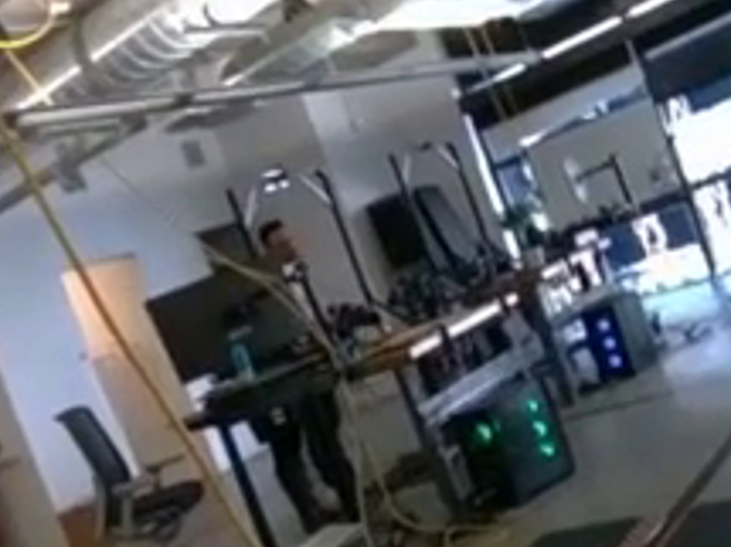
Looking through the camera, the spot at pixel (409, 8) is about 599 cm away.
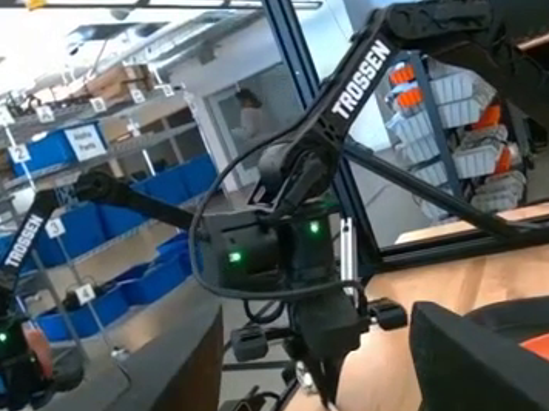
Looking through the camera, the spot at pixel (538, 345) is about 42 cm away.
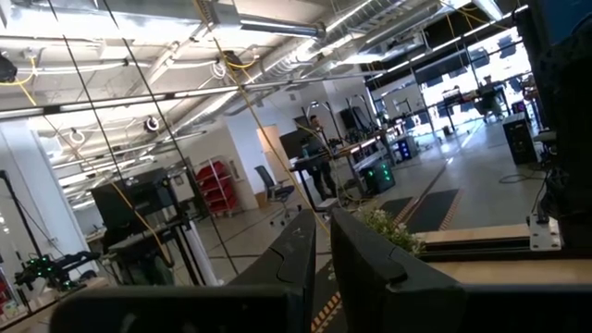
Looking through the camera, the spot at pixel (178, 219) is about 291 cm away.
